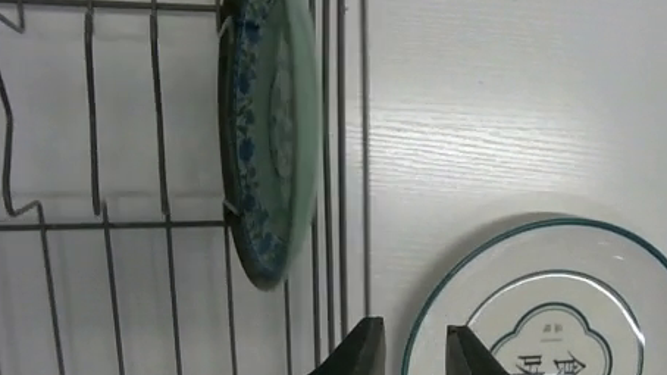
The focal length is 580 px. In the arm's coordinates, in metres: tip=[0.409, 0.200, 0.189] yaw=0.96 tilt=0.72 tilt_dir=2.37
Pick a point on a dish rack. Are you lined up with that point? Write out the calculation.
Dish rack: at (102, 309)
Spot straight below the gripper: (364, 239)
Gap right in the picture ≈ -0.149 m
Gap up in the picture ≈ -0.036 m
Picture right, in the arm's axes = (cos(yaw), sin(yaw)) = (cos(0.96), sin(0.96)) = (0.574, 0.819)
Picture up, in the arm's axes = (-sin(yaw), cos(yaw)) = (-0.819, 0.574)
Move = gap right × picture right + gap up × picture up = -0.149 × (0.574, 0.819) + (-0.036) × (-0.819, 0.574) = (-0.056, -0.143) m
New position = tip + move = (0.409, 0.200) + (-0.056, -0.143) = (0.353, 0.057) m
Distance to move = √((-0.056)² + (-0.143)²) = 0.154 m
Lined up (within 0.02 m)? 0.154 ≥ 0.02, so no
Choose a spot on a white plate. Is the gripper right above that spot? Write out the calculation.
White plate: at (581, 309)
Spot straight below the gripper: (364, 239)
Gap right in the picture ≈ 0.141 m
Gap up in the picture ≈ -0.049 m
Picture right, in the arm's axes = (cos(yaw), sin(yaw)) = (cos(0.96), sin(0.96)) = (0.574, 0.819)
Picture up, in the arm's axes = (-sin(yaw), cos(yaw)) = (-0.819, 0.574)
Move = gap right × picture right + gap up × picture up = 0.141 × (0.574, 0.819) + (-0.049) × (-0.819, 0.574) = (0.121, 0.087) m
New position = tip + move = (0.409, 0.200) + (0.121, 0.087) = (0.530, 0.287) m
Distance to move = √(0.121² + 0.087²) = 0.149 m
Lined up (within 0.02 m)? 0.149 ≥ 0.02, so no
